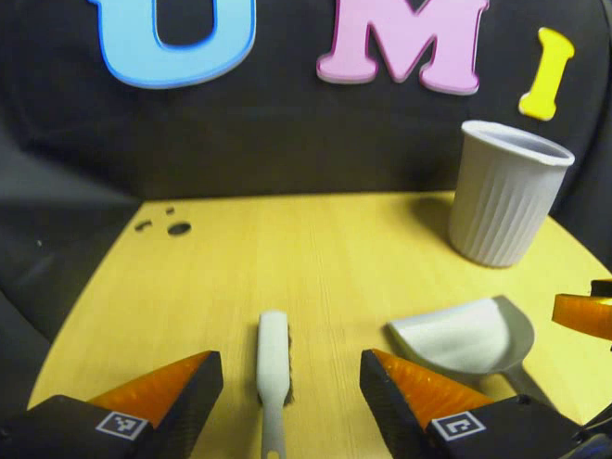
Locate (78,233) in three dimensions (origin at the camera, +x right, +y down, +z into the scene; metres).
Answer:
(-0.638, 0.016, 0.657)

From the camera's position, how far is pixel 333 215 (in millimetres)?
682

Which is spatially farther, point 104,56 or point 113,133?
point 113,133

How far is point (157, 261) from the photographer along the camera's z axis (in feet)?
1.75

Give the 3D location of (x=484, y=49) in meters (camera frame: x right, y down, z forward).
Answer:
(0.419, -0.457, 0.463)

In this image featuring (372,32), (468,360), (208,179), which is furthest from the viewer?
(208,179)

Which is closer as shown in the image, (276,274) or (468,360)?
(468,360)

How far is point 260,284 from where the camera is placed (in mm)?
486

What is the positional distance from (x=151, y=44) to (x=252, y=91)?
0.23 metres

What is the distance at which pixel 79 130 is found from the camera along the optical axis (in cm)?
48.5

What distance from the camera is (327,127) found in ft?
2.00

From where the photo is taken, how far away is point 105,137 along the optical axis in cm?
52.2

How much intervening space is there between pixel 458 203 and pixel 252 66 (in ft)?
1.62

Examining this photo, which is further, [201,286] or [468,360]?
[201,286]

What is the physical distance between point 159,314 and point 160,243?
0.23 meters

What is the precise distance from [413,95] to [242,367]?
26.21 inches

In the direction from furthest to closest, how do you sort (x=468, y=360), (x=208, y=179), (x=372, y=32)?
(x=208, y=179), (x=372, y=32), (x=468, y=360)

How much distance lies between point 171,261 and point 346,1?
26.02 inches

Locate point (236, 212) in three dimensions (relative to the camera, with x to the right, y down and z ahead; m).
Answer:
(-0.167, -0.046, 0.702)

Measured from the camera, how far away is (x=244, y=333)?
39.4 cm

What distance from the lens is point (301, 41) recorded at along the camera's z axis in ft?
1.48

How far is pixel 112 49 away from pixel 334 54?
16.81 inches

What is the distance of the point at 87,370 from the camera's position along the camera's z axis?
0.30 m
